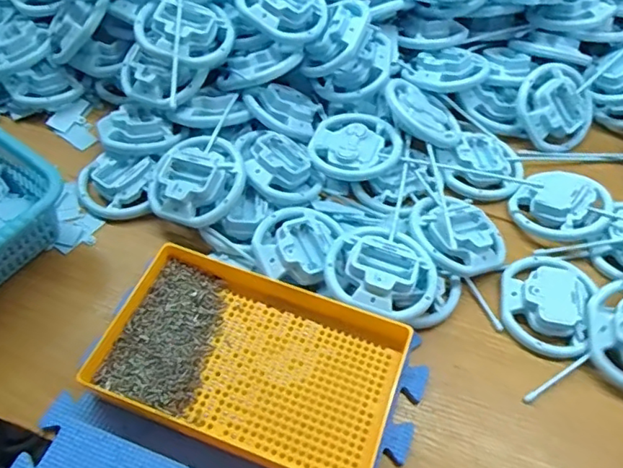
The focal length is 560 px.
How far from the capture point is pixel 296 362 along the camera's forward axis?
488 millimetres

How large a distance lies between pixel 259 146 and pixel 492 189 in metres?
0.27

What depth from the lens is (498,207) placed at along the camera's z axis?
24.81 inches

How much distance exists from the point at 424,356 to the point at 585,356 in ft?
0.49

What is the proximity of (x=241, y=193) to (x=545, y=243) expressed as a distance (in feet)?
1.08

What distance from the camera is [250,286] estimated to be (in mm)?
527

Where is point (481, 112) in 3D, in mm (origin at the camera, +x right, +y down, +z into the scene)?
(213, -152, 695)

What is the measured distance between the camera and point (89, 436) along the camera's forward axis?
0.46 meters

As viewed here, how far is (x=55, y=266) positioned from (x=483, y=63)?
542mm

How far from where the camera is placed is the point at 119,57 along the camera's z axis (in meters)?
0.68

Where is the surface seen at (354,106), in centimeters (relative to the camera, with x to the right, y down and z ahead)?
(5.1, -15.1, 65.9)

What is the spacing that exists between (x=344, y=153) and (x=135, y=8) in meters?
0.29

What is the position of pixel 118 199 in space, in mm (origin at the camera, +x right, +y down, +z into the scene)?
(-206, -37, 592)

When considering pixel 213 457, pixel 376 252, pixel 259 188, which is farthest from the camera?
pixel 259 188

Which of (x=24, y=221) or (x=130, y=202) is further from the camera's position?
(x=130, y=202)

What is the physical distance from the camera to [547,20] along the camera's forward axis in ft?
2.34

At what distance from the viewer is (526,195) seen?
0.62 meters

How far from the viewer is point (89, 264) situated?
1.904ft

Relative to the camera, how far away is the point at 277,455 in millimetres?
442

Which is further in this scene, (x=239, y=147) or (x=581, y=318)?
(x=239, y=147)

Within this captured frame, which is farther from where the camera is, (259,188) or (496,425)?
(259,188)

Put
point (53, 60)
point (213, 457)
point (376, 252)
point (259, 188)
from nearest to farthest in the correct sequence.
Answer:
point (213, 457) → point (376, 252) → point (259, 188) → point (53, 60)

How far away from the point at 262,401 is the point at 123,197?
0.888ft
